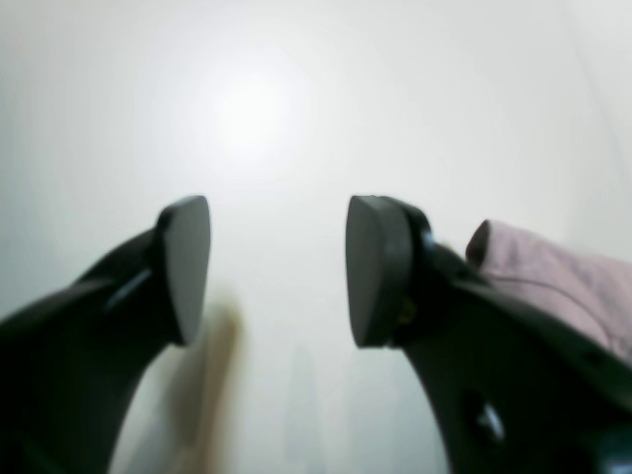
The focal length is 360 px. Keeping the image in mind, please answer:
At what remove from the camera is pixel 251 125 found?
7.23 inches

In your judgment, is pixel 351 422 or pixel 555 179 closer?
pixel 351 422

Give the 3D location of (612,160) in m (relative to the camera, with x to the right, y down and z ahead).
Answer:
(0.246, -0.063, 0.321)

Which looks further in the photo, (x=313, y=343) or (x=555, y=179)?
(x=555, y=179)

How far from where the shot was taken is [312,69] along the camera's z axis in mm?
201

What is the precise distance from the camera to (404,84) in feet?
0.749

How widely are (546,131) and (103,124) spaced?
0.980ft

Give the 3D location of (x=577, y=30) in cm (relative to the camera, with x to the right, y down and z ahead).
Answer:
(21.0, -16.7, 30.8)

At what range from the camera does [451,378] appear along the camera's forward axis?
7.9cm

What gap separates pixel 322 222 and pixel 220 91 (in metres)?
0.086

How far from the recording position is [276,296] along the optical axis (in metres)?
0.183

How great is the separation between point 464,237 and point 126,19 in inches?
8.85

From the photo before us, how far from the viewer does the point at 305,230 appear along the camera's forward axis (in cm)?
19.3

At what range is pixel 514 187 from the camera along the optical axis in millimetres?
264

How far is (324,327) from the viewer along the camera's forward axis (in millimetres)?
194

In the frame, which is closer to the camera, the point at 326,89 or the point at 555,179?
the point at 326,89

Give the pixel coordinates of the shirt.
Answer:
[578, 296]

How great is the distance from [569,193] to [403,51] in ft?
0.570
